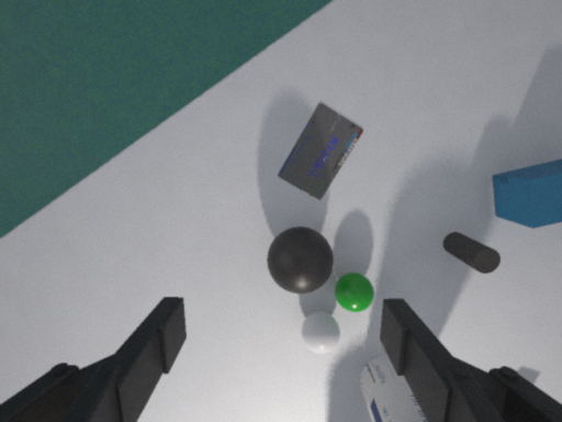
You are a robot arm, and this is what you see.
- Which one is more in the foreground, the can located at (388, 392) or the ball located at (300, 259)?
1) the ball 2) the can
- 1
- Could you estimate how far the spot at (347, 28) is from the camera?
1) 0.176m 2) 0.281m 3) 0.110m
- 2
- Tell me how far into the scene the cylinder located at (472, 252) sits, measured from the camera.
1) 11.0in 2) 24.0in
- 1
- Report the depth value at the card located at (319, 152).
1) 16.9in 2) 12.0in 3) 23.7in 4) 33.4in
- 2
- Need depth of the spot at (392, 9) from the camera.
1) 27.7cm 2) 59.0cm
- 1
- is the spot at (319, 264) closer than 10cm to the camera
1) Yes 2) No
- 2
